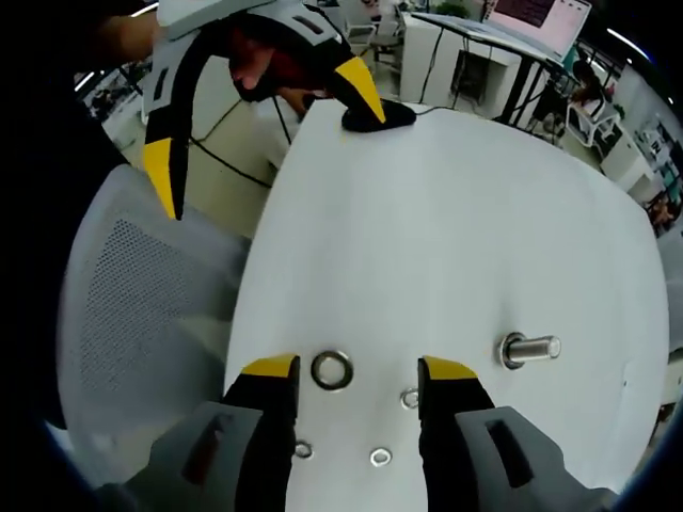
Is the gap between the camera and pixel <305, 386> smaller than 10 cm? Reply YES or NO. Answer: NO
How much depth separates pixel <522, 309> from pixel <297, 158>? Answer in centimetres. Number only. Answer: 9.0
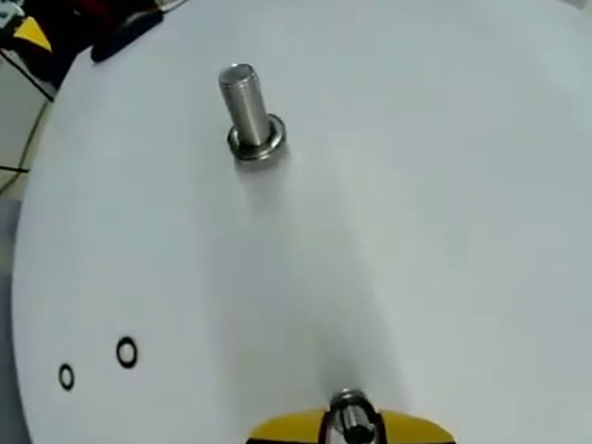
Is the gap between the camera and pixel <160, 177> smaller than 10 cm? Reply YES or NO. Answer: NO
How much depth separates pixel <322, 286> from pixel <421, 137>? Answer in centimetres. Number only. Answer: 3.6
